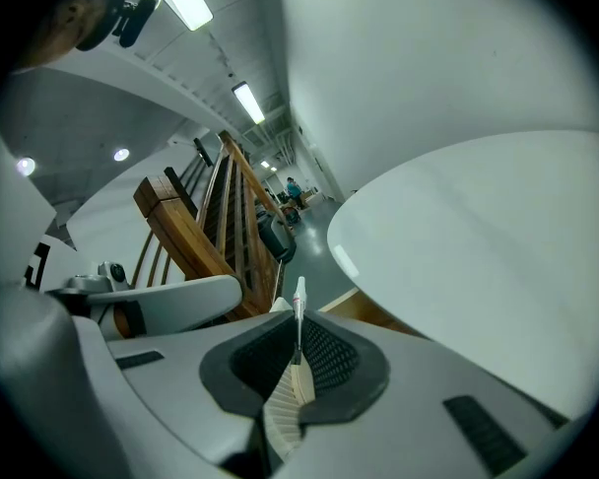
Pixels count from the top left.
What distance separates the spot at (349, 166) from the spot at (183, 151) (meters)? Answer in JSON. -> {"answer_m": 4.465}
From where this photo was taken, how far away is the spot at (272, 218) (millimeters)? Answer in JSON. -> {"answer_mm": 2149}
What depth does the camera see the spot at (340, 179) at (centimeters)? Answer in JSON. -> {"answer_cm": 226.5}
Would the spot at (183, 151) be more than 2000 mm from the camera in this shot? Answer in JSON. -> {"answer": true}
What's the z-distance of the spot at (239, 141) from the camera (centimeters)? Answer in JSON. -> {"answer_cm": 289.6}
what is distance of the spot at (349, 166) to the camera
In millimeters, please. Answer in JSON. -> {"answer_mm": 1610}
